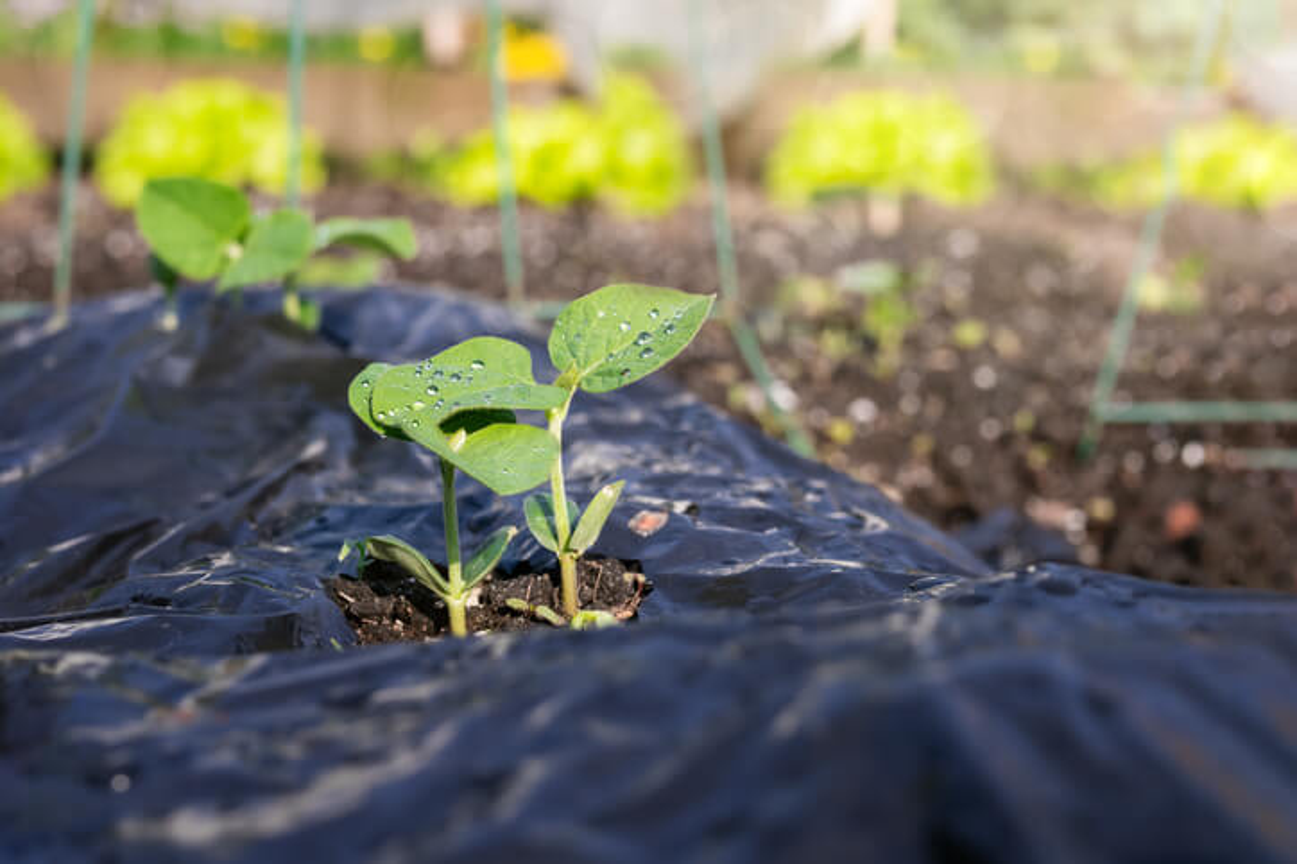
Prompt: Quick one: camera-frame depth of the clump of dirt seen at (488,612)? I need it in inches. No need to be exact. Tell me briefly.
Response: Around 19 inches.

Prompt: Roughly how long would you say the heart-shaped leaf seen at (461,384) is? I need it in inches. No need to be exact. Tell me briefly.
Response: Roughly 2 inches.

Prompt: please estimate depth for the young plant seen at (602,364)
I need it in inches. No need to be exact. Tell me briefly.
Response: Depth: 18 inches.

